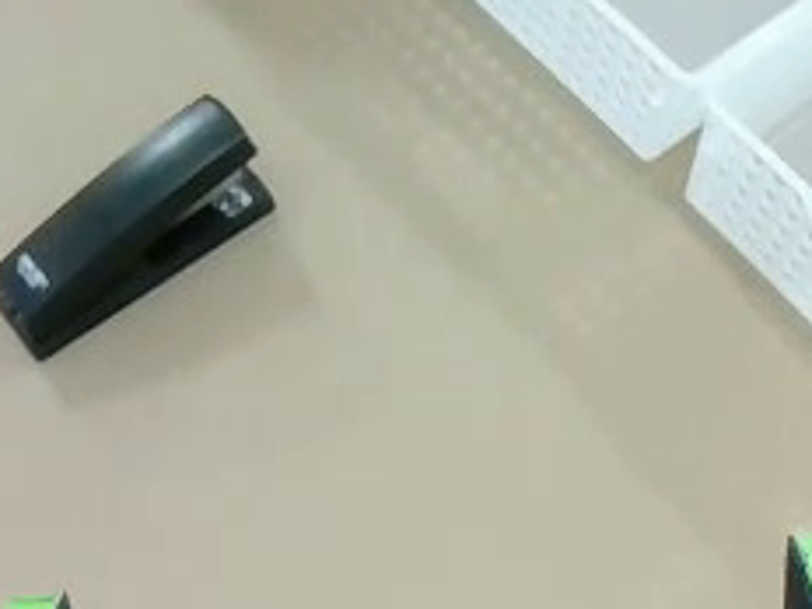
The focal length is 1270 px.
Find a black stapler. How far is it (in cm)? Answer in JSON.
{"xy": [180, 190], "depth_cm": 47.8}
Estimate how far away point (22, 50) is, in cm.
57.5
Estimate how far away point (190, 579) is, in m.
0.452
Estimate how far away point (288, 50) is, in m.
0.581
